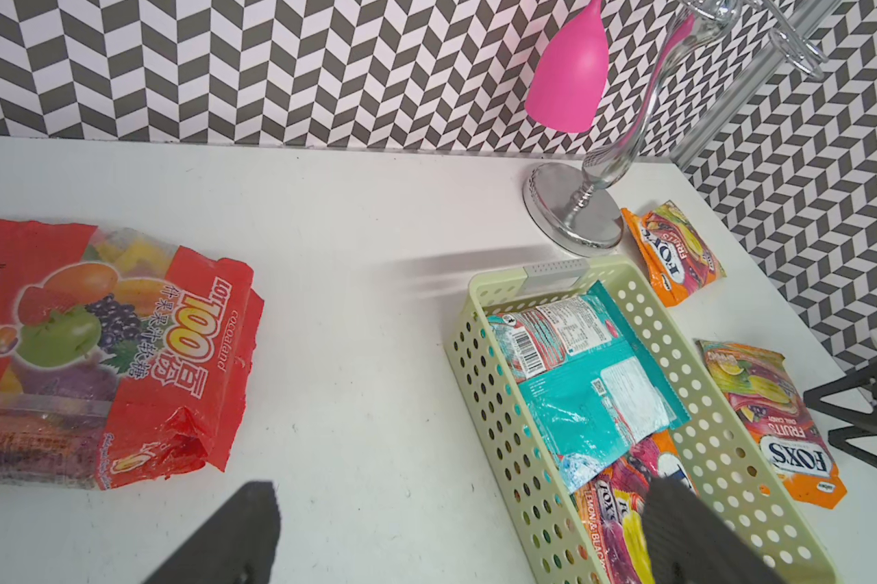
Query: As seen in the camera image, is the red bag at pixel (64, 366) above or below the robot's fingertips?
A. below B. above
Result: B
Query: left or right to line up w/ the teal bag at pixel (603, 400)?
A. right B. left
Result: A
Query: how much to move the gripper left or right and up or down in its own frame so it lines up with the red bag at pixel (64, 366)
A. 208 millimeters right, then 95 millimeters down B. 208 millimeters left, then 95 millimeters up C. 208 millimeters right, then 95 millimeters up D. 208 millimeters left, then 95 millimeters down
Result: D
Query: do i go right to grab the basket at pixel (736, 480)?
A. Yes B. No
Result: A
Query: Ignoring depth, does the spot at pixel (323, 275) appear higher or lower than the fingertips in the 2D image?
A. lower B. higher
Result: B
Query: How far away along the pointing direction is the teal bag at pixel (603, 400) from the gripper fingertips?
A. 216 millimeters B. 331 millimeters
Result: A
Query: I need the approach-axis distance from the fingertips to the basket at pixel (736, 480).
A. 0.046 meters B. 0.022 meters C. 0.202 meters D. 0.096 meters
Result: C
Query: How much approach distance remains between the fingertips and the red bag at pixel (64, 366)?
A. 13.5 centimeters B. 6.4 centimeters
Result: A
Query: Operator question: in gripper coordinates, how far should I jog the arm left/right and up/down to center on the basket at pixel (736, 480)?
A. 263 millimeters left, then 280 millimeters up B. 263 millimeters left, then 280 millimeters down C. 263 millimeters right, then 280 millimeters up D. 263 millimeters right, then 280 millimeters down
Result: D
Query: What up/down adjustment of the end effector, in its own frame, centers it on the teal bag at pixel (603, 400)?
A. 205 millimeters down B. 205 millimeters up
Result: A
